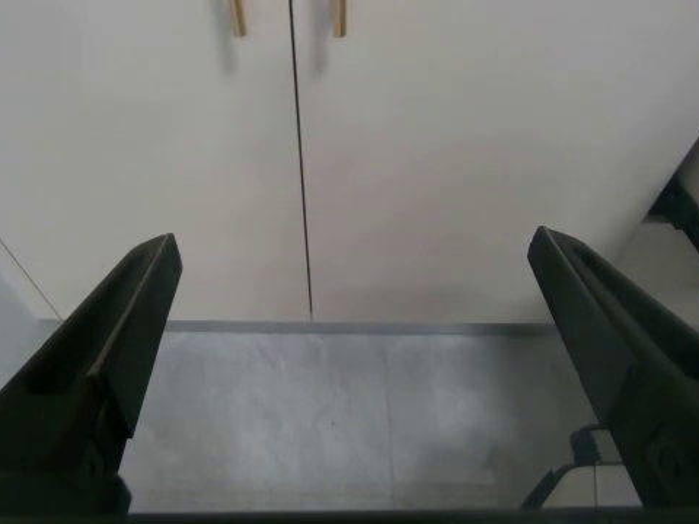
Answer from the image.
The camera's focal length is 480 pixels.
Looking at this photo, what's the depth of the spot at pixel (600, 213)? 0.563 m
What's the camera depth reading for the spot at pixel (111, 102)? 0.443 m
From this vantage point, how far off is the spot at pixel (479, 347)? 0.833 m
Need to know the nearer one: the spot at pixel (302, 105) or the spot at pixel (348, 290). the spot at pixel (302, 105)
